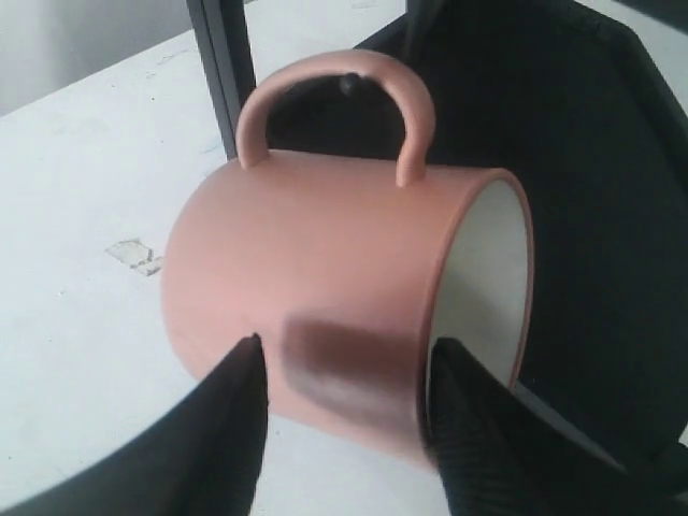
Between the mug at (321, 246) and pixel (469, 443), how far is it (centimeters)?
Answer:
around 6.1cm
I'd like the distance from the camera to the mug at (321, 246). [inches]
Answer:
around 5.2in
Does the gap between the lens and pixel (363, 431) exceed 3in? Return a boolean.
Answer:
true
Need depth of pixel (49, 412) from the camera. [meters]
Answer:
around 0.362m
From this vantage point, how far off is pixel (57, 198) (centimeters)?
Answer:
around 47.9cm
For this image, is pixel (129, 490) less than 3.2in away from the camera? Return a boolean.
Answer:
true
